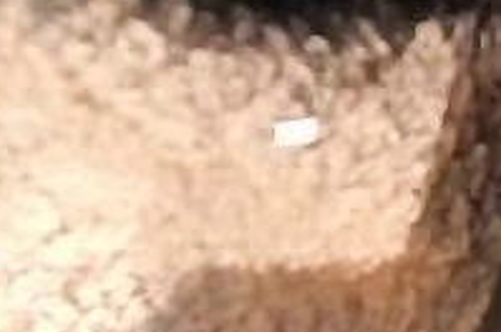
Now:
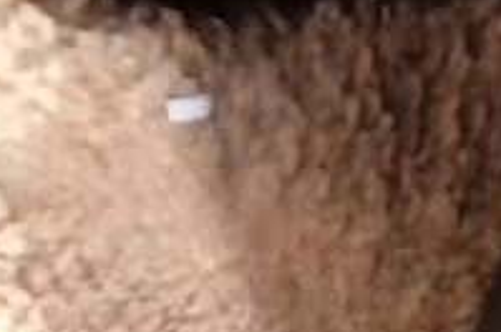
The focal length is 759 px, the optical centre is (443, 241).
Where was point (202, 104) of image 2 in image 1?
moved
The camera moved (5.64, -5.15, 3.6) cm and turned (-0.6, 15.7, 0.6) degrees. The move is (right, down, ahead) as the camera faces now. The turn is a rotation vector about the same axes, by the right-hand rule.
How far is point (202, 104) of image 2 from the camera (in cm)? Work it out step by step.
Match in image 1: it moved, so can't triangulate
Depth ~ 8.4 cm
